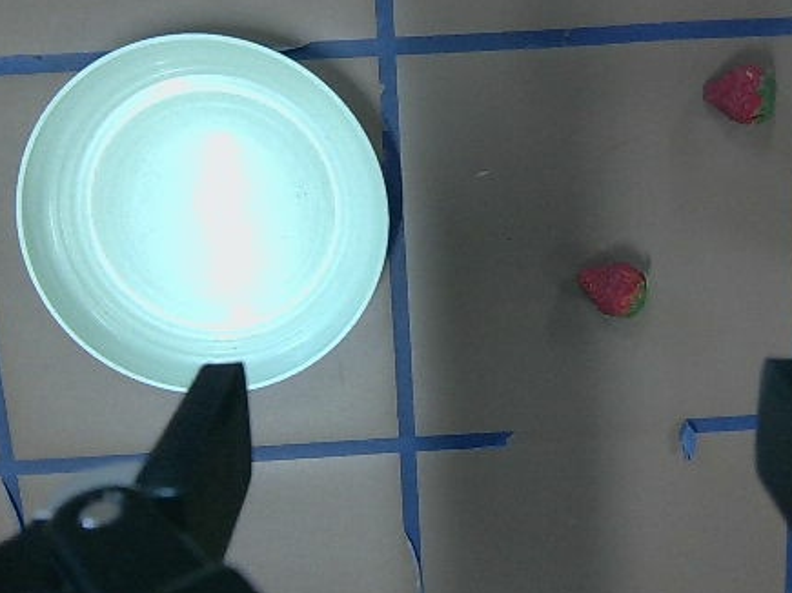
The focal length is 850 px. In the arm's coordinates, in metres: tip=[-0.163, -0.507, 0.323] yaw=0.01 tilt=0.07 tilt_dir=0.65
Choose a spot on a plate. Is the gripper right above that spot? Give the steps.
Plate: at (204, 213)
Going straight down, the gripper lands at: (444, 152)
Error right in the image ≈ -0.133 m
Error up in the image ≈ -0.031 m
Image right, in the arm's axes = (cos(yaw), sin(yaw)) = (cos(0.01), sin(0.01)) = (1.000, 0.010)
Image up, in the arm's axes = (-sin(yaw), cos(yaw)) = (-0.010, 1.000)
Move = error right * image right + error up * image up = -0.133 * (1.000, 0.010) + (-0.031) * (-0.010, 1.000) = (-0.133, -0.032) m
New position = tip + move = (-0.163, -0.507) + (-0.133, -0.032) = (-0.296, -0.539) m
Length of the move = sqrt((-0.133)^2 + (-0.032)^2) = 0.137 m
Lined up (within 0.02 m)? 0.137 >= 0.02, so no
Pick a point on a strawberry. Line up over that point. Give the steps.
Strawberry: at (618, 286)
Going straight down, the gripper lands at: (444, 152)
Error right in the image ≈ 0.094 m
Error up in the image ≈ -0.074 m
Image right, in the arm's axes = (cos(yaw), sin(yaw)) = (cos(0.01), sin(0.01)) = (1.000, 0.010)
Image up, in the arm's axes = (-sin(yaw), cos(yaw)) = (-0.010, 1.000)
Move = error right * image right + error up * image up = 0.094 * (1.000, 0.010) + (-0.074) * (-0.010, 1.000) = (0.095, -0.073) m
New position = tip + move = (-0.163, -0.507) + (0.095, -0.073) = (-0.068, -0.580) m
Length of the move = sqrt(0.095^2 + (-0.073)^2) = 0.120 m
Lined up to begin with (within 0.02 m)? 0.120 >= 0.02, so no
